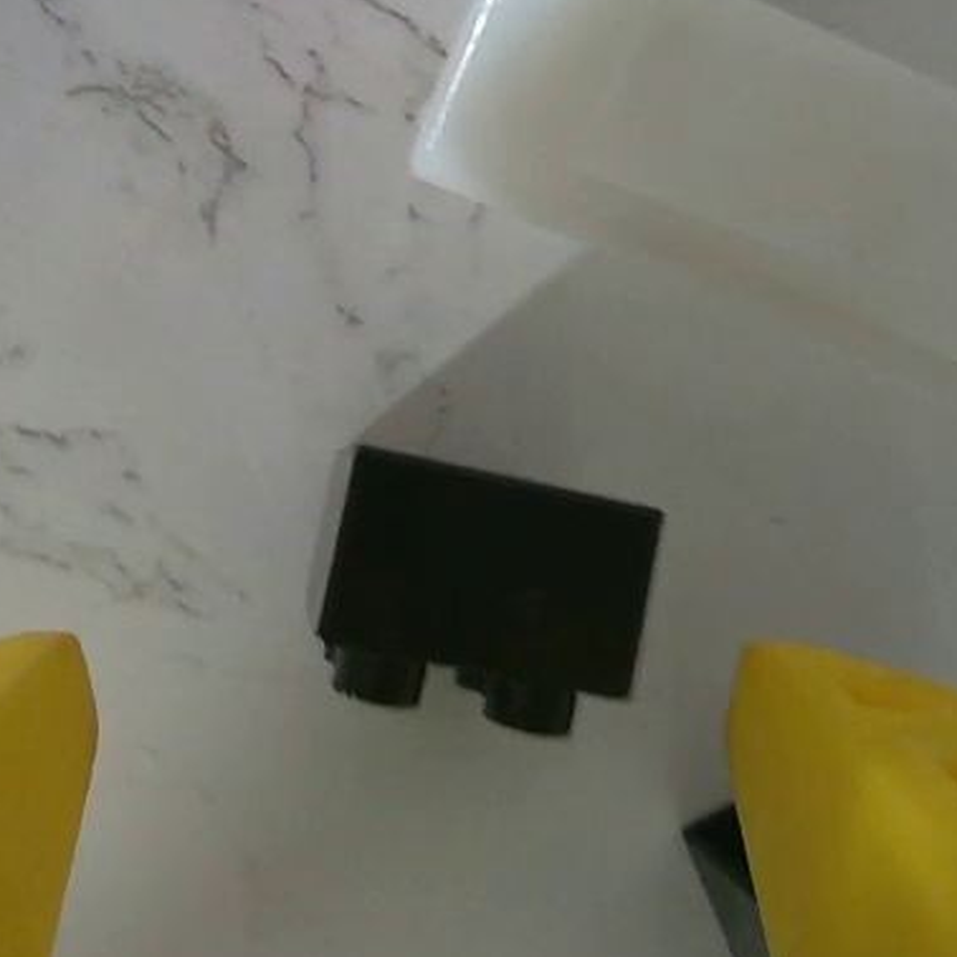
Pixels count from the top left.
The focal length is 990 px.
fingertip distance (the bins at column 735, row 132): 62 millimetres
the black brick at column 487, row 588 along-axis offset from the fingertips: 13 millimetres
the black brick at column 487, row 588 sideways distance from gripper: 8 millimetres right
